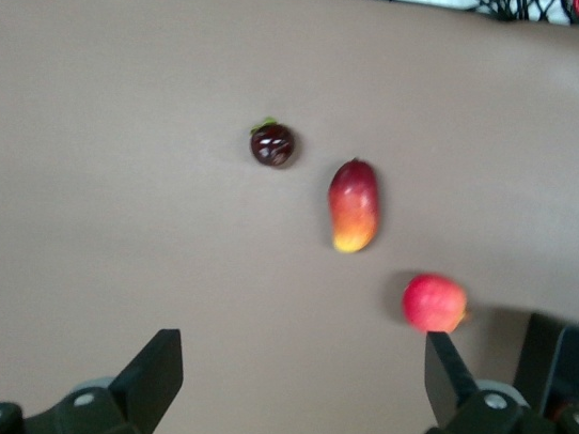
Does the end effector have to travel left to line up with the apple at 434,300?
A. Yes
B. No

B

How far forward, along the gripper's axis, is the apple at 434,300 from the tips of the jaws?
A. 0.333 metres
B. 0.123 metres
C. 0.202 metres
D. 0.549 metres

A

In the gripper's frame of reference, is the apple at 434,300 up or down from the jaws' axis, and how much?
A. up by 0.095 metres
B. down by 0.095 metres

B

